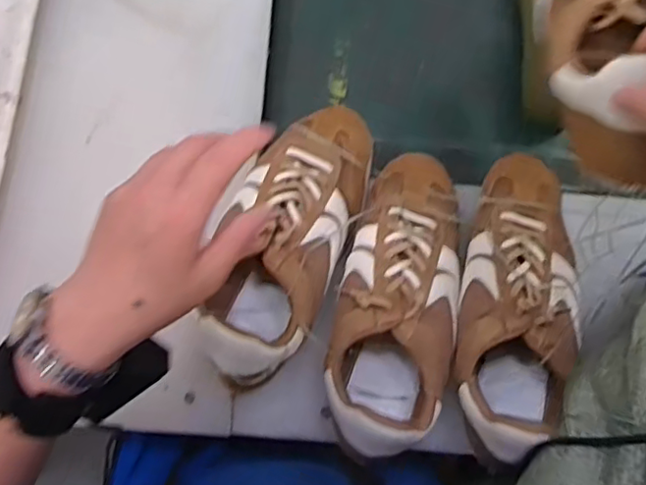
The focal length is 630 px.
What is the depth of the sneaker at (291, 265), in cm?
54.2
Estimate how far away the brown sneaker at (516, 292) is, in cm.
52.5
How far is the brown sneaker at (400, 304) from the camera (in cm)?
52.9
